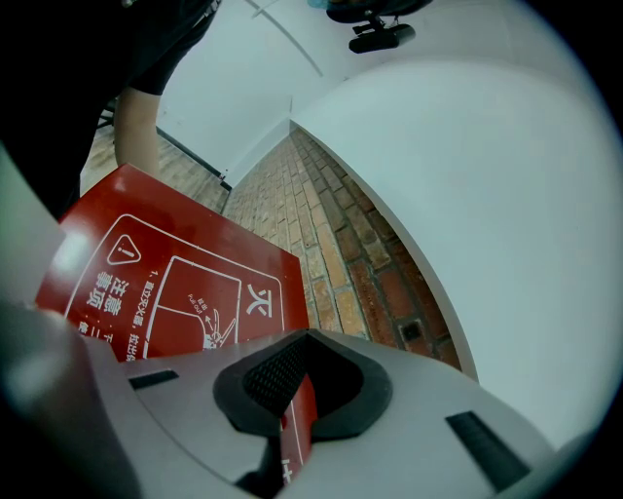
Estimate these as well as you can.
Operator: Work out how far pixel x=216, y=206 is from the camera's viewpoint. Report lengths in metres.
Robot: 1.813
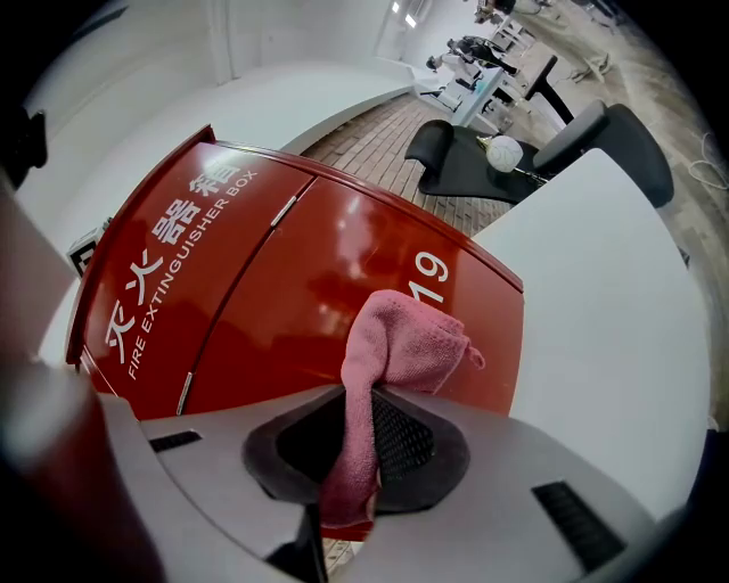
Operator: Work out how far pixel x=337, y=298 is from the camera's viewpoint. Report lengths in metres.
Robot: 0.126
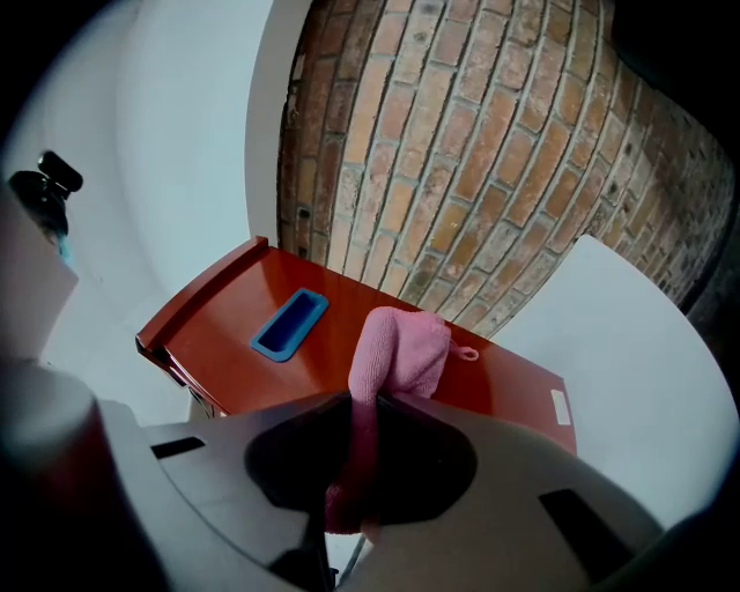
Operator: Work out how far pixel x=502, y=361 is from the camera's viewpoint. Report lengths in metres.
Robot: 0.180
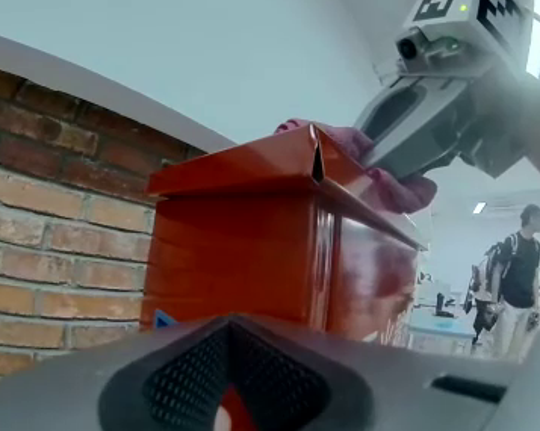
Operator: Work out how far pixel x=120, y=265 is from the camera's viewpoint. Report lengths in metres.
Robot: 0.368
